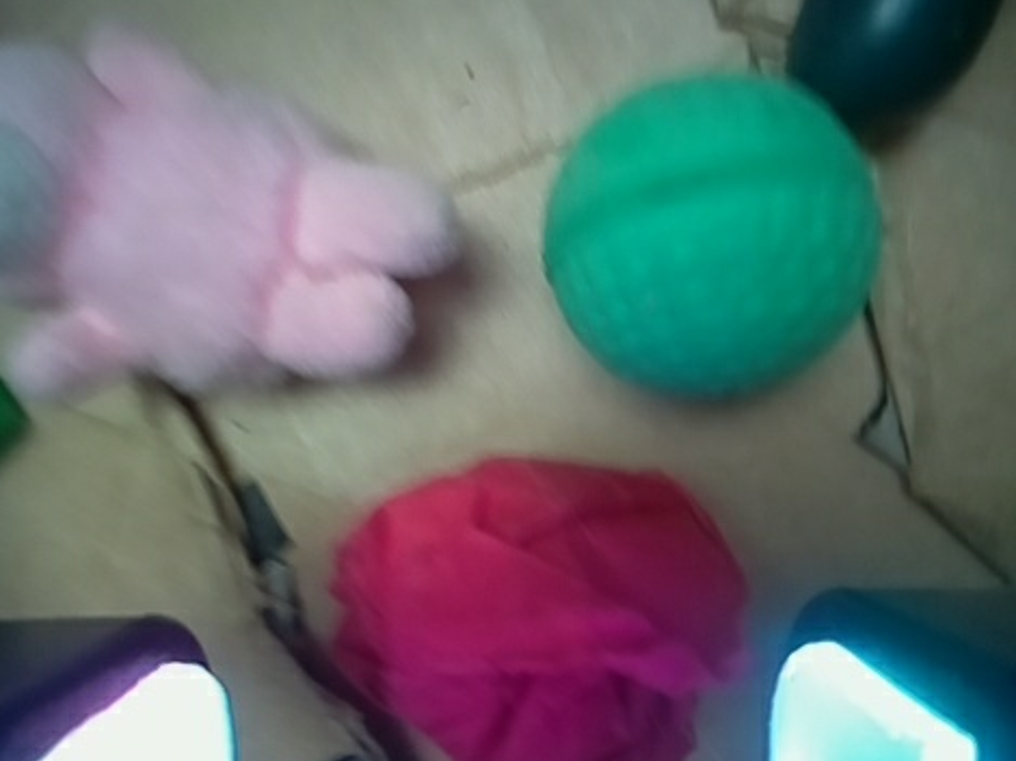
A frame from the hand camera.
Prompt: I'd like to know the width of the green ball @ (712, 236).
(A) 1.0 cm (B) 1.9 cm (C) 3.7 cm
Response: C

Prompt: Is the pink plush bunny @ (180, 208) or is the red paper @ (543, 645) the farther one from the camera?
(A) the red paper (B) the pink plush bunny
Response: B

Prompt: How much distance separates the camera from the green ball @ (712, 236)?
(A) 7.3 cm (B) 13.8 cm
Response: A

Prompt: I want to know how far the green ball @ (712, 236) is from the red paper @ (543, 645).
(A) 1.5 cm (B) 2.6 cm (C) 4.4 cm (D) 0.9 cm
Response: C

